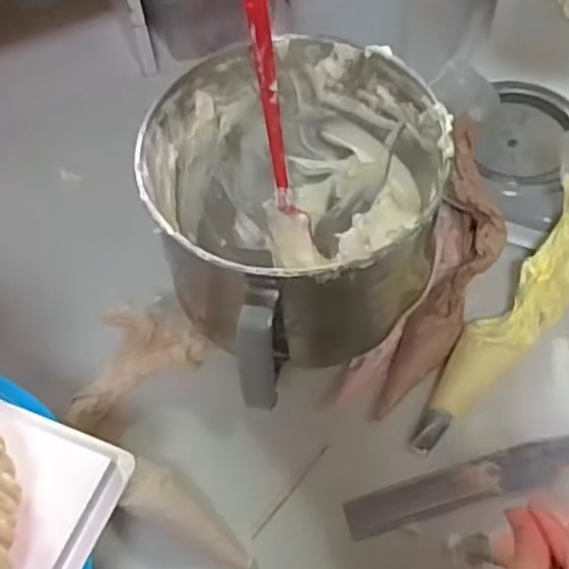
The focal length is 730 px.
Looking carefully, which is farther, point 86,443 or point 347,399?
point 347,399

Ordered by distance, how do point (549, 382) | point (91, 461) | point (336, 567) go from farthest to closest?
point (549, 382)
point (336, 567)
point (91, 461)

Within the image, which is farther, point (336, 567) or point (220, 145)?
point (220, 145)

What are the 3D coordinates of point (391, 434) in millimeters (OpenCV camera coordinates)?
(94, 131, 634)

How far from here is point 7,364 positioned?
0.730m

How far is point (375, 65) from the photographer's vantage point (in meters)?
0.581

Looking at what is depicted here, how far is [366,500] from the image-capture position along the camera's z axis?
1.968ft

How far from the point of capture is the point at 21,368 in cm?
72.8

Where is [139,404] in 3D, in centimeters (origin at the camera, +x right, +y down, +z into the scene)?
(-12.4, 10.3, 62.7)

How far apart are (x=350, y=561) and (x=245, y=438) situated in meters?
0.139

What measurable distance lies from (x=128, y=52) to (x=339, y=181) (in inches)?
13.79

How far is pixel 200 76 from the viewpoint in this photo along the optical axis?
581 mm

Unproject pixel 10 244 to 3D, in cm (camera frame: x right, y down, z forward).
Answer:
(-29.4, -4.2, 78.4)

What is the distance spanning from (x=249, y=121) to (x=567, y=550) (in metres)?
0.435

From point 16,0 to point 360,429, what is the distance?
653mm

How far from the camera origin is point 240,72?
598 millimetres

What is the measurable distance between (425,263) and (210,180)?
207 mm

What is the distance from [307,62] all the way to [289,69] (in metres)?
0.018

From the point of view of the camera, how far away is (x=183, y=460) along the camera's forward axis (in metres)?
0.630

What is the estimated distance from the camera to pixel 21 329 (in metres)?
0.751

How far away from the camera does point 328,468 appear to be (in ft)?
2.001

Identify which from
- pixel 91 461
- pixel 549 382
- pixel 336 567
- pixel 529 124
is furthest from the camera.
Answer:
pixel 529 124
